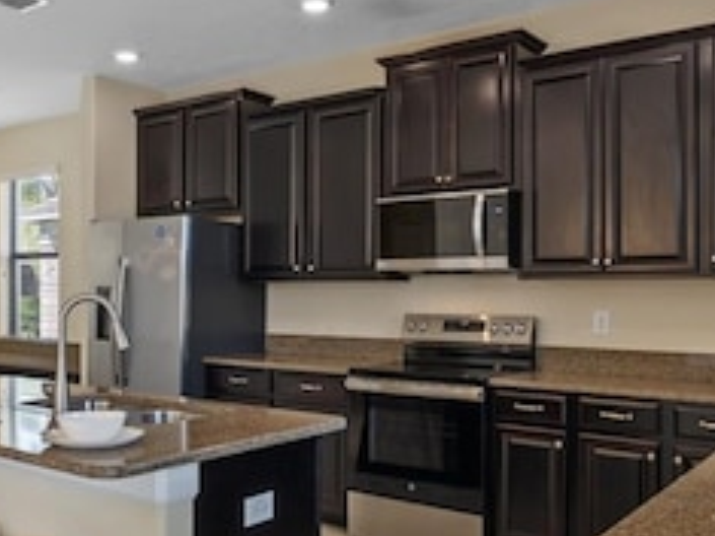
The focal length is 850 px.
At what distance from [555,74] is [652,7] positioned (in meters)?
0.58

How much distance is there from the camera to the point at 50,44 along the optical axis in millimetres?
4906

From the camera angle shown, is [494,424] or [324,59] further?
[324,59]

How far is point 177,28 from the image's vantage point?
15.4 ft

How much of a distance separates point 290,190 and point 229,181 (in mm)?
472

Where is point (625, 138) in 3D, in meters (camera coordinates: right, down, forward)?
(1.18, -0.58, 4.05)

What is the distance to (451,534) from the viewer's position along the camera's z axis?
4143 mm

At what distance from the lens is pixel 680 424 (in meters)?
3.67

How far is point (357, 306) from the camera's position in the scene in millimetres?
5229

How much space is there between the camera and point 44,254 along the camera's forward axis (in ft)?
23.1

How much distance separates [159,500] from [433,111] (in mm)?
2997

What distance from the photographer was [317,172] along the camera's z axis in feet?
16.5

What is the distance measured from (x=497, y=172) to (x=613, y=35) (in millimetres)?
887

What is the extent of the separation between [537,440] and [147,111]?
3411 mm

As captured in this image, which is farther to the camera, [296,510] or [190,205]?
[190,205]

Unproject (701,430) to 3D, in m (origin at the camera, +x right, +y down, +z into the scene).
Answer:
(1.36, 0.67, 3.63)

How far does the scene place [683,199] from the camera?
392cm

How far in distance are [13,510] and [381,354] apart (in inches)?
114

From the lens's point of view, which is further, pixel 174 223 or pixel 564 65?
pixel 174 223

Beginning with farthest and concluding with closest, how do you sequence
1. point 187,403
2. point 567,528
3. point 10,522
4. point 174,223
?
point 174,223, point 567,528, point 187,403, point 10,522

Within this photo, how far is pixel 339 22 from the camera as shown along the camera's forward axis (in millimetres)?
4702

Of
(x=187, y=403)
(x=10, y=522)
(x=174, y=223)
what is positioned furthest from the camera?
(x=174, y=223)

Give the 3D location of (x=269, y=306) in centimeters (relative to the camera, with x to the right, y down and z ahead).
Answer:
(-62, 26, 561)
